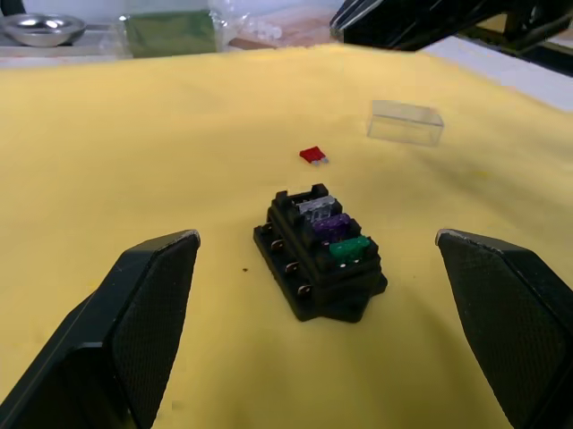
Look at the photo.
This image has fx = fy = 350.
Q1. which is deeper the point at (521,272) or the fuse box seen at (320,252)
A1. the fuse box seen at (320,252)

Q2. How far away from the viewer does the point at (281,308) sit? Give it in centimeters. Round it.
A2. 17 cm

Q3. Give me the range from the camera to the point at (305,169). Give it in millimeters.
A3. 272 mm

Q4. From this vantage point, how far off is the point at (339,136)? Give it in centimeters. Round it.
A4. 32 cm

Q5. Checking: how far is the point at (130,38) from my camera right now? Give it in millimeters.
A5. 432 mm

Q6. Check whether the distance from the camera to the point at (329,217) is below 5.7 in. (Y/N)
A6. N

